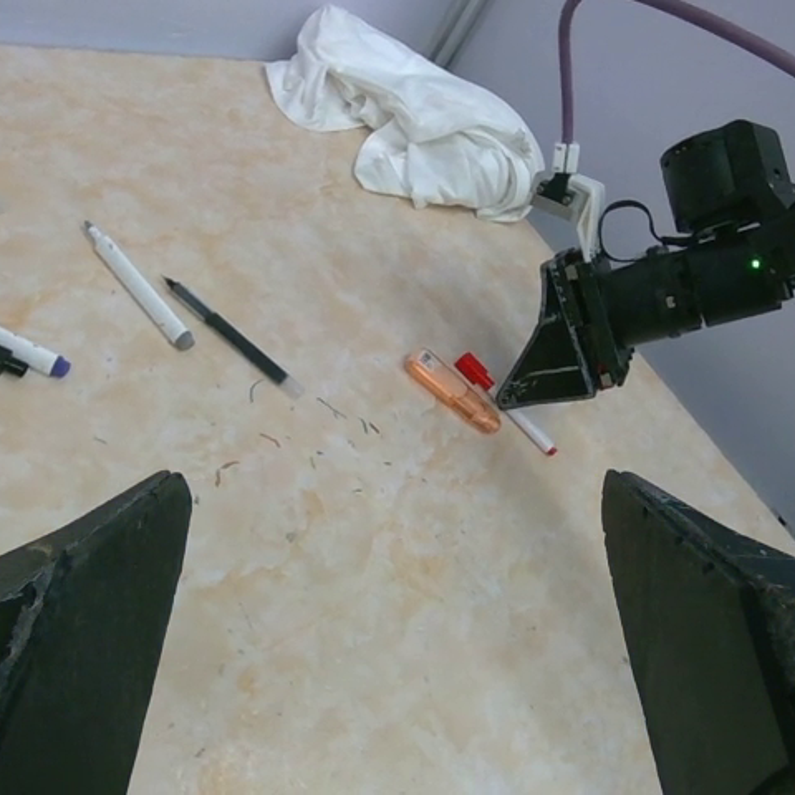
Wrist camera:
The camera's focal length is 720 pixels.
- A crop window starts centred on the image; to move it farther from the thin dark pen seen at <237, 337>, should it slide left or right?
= right
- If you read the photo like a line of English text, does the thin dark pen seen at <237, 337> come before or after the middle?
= before
